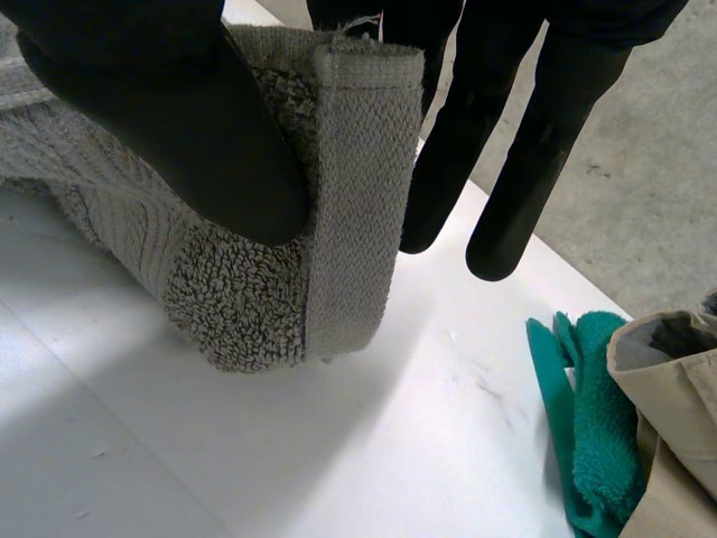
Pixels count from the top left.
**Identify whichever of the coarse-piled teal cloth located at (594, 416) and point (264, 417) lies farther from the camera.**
the coarse-piled teal cloth located at (594, 416)

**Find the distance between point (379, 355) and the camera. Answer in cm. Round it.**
about 22 cm

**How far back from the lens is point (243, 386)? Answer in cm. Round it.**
about 16 cm

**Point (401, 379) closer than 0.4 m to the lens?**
yes

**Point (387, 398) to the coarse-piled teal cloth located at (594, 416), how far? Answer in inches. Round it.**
about 4 in

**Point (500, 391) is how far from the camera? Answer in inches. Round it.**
about 10 in

